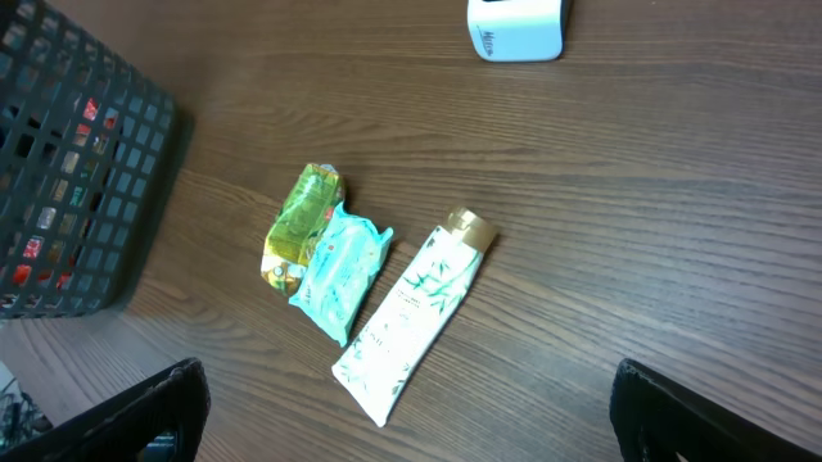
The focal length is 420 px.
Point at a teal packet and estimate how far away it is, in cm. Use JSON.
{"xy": [352, 248], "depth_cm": 42.9}
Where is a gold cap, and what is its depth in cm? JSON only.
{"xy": [469, 229], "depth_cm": 36.2}
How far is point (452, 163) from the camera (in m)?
0.43
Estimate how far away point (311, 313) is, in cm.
44.2
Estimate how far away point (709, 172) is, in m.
0.33
